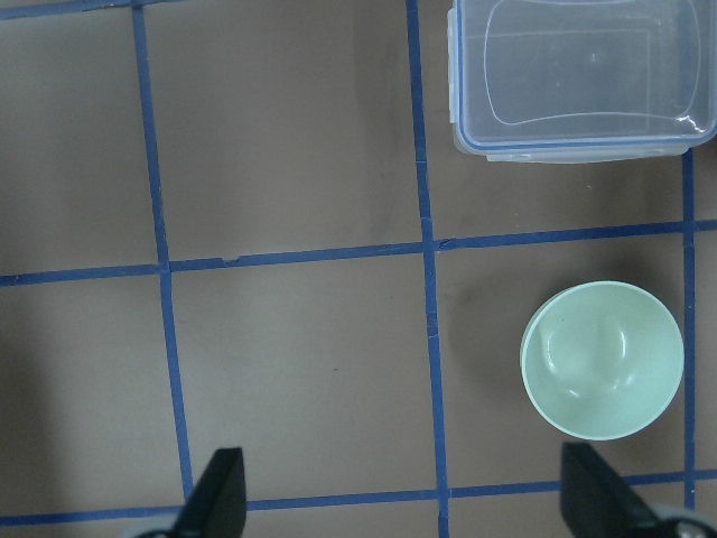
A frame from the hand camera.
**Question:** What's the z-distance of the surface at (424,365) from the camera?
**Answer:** approx. 19.3 in

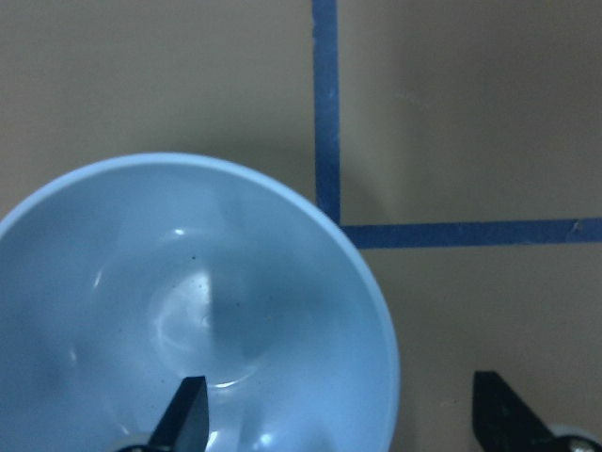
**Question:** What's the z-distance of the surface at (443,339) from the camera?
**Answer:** approx. 7.3 in

